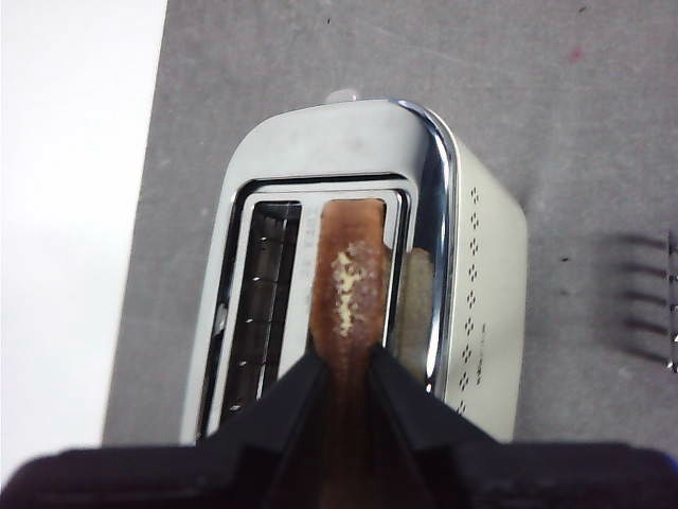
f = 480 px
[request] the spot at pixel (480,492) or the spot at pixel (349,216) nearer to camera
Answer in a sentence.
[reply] The nearer one is the spot at pixel (480,492).
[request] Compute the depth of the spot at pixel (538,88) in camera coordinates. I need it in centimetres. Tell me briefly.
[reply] Approximately 39.0 centimetres.
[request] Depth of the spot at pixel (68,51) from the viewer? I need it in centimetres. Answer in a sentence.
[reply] The camera is 56.9 centimetres from the spot at pixel (68,51).
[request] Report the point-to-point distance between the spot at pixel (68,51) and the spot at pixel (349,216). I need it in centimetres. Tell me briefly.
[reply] Roughly 60.0 centimetres in a straight line.
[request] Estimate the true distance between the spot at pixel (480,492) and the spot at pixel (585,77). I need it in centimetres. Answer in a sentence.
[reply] The distance is about 39.5 centimetres.
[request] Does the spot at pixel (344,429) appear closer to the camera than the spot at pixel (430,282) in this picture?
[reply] Yes.
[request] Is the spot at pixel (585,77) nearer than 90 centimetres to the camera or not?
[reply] Yes.
